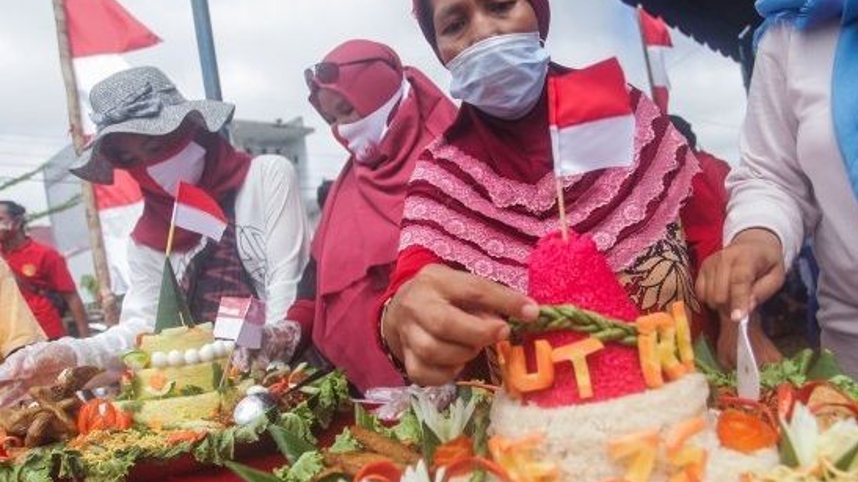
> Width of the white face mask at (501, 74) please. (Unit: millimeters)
156
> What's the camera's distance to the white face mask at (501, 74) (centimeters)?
127.1
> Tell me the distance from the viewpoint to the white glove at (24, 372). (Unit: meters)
1.498
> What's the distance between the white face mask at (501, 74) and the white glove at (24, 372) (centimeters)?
101.3
